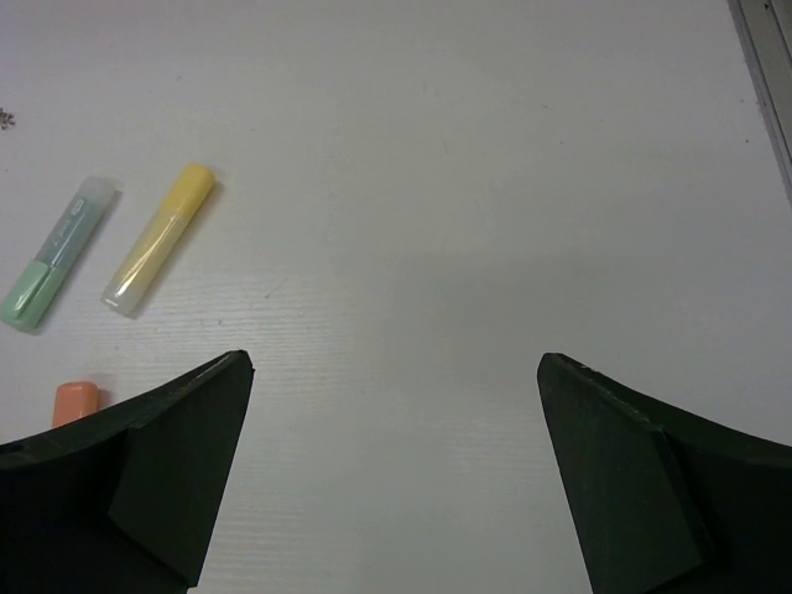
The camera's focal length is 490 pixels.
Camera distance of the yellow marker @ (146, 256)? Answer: approx. 33.0 cm
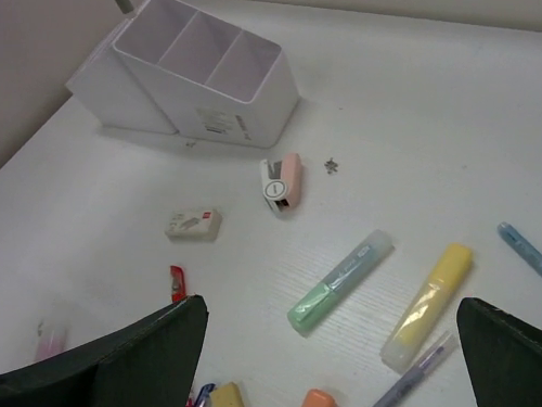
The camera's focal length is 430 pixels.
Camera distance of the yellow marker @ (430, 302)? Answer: approx. 35.2 cm
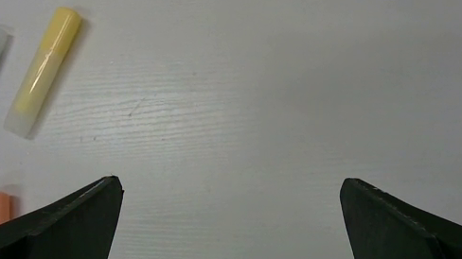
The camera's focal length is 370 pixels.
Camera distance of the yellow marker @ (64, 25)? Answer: approx. 31.6 cm
